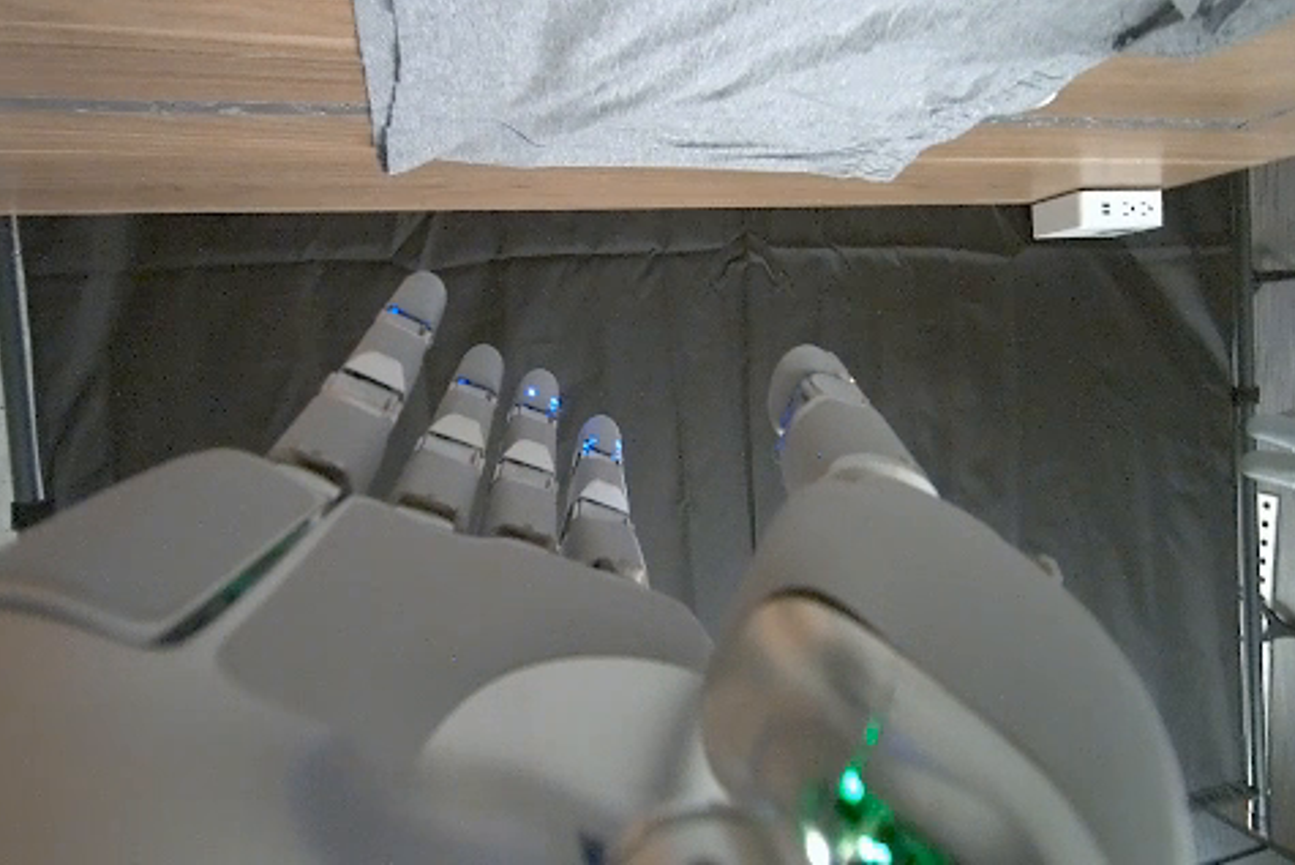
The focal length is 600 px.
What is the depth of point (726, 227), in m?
0.73
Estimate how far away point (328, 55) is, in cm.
33.4
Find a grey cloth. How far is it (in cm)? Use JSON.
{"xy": [617, 23], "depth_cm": 28.7}
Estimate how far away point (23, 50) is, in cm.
31.1
